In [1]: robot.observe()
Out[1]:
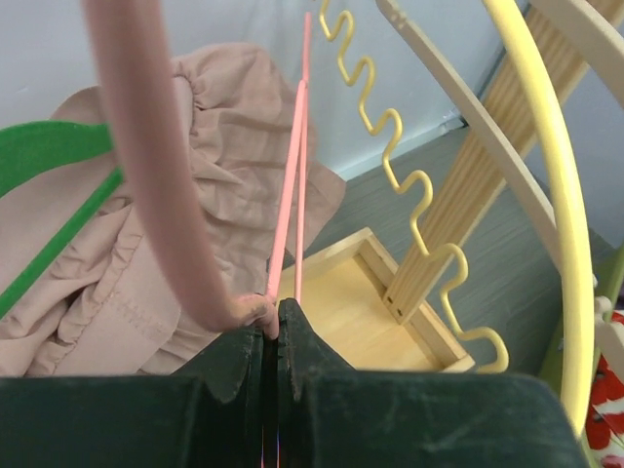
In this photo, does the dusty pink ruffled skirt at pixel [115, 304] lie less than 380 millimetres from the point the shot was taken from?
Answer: yes
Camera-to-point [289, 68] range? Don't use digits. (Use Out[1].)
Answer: five hundred twelve millimetres
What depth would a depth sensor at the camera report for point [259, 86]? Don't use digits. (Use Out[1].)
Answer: two hundred fifty-five millimetres
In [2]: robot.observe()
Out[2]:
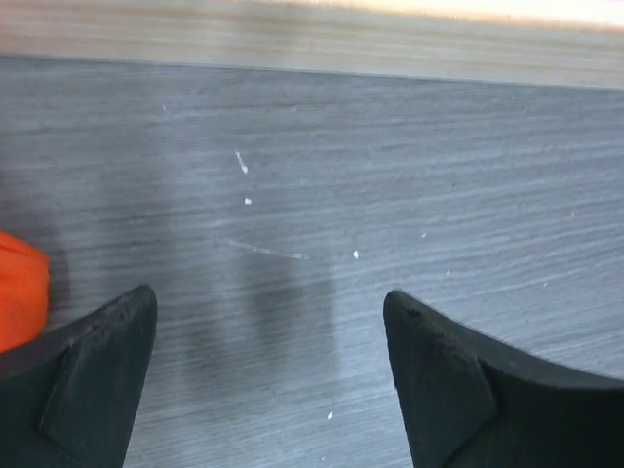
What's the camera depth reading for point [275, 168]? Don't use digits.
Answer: one hundred eighty-eight millimetres
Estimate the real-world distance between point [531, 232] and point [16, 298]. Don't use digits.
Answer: two hundred thirty-four millimetres
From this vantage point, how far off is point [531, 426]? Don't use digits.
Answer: sixty-six millimetres
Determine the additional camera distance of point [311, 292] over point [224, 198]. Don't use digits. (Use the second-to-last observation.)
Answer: three hundred seventy-six millimetres
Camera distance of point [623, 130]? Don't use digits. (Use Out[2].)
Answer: two hundred fifty-four millimetres
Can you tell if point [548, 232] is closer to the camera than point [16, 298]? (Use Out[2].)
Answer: no
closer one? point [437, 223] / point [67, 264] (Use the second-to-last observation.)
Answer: point [67, 264]
